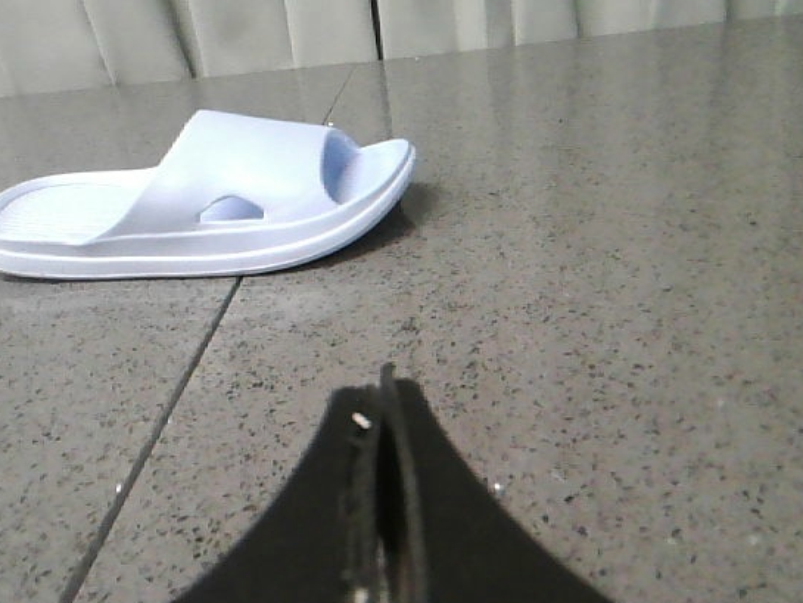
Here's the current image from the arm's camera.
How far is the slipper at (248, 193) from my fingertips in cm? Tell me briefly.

The gap is 24.6 centimeters.

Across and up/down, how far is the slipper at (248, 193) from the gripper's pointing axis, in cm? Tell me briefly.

Go 6.0 centimeters to the left and 2.9 centimeters down.

